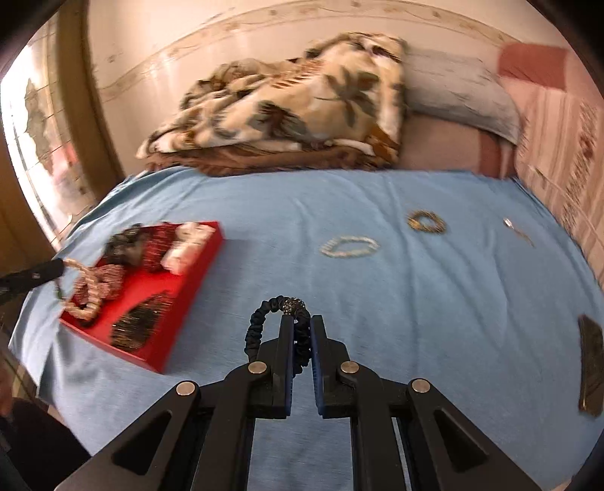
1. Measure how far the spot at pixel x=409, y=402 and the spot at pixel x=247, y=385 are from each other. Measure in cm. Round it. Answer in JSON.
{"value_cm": 5}
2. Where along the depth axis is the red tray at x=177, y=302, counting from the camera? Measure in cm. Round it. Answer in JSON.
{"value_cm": 24}
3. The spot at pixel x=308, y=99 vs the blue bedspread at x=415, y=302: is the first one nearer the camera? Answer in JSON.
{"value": false}
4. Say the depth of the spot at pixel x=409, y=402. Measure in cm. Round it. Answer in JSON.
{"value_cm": 6}
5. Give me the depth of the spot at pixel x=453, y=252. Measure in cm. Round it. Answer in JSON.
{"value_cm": 28}
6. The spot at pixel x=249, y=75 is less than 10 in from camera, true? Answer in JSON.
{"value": false}
